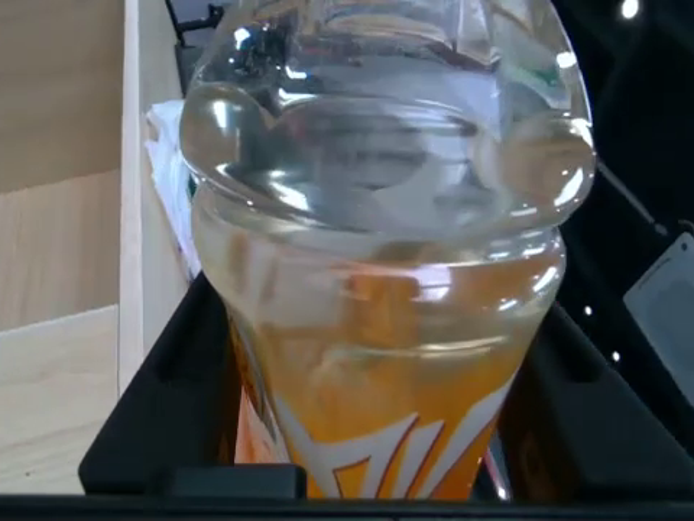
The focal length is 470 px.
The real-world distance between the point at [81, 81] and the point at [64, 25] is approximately 11.9 cm.
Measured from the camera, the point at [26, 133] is 104.1 cm away.
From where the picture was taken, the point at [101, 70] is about 99.5 cm away.
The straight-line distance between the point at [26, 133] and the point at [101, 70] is 23.8 cm.
